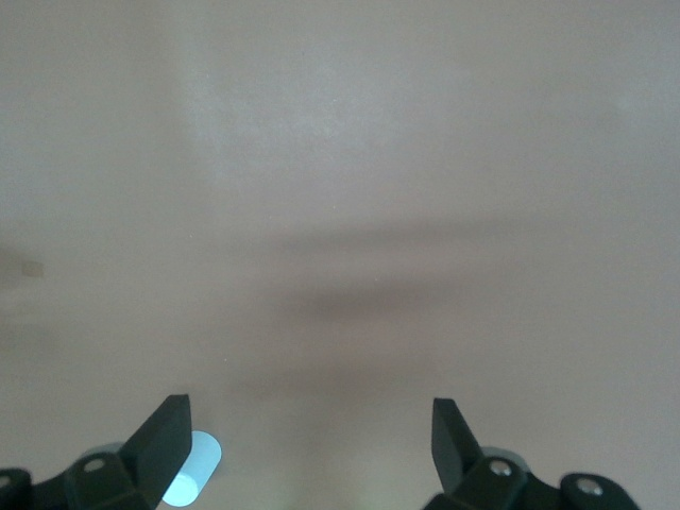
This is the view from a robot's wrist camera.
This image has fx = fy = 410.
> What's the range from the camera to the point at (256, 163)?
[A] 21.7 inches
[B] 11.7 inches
A
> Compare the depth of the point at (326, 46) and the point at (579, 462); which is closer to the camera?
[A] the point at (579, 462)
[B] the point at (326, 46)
B
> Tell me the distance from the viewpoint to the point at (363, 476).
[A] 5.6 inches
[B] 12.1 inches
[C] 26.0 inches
C
